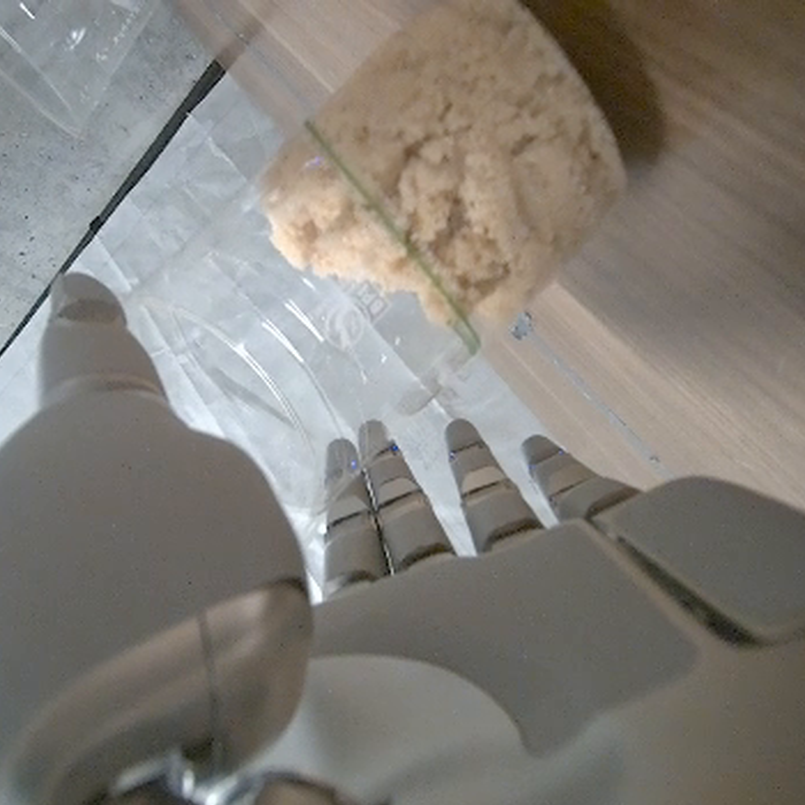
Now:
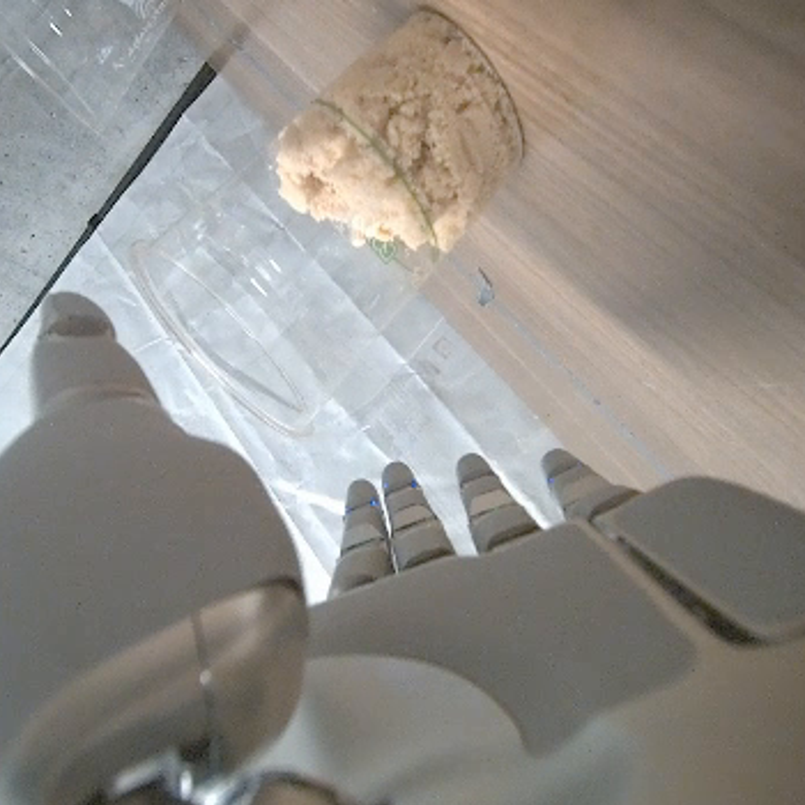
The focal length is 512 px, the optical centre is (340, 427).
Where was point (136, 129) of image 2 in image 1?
[142, 129]
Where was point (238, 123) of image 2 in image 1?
[246, 124]
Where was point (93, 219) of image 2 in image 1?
[94, 222]
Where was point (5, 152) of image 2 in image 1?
[3, 152]
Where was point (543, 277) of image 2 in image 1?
[609, 322]
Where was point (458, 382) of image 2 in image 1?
[479, 408]
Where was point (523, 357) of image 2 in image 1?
[559, 393]
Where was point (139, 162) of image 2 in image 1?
[142, 163]
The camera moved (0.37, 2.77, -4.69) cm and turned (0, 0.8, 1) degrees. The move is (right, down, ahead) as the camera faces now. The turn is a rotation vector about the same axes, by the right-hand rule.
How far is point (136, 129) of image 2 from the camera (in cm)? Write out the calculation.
Same point in image 1: (142, 129)
Lens distortion: small, but non-square pixels can throw off triangulation
Depth ≈ 97.9 cm
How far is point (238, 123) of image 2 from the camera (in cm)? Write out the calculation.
Same point in image 1: (246, 124)
Lens distortion: small, but non-square pixels can throw off triangulation
Depth ≈ 85.1 cm
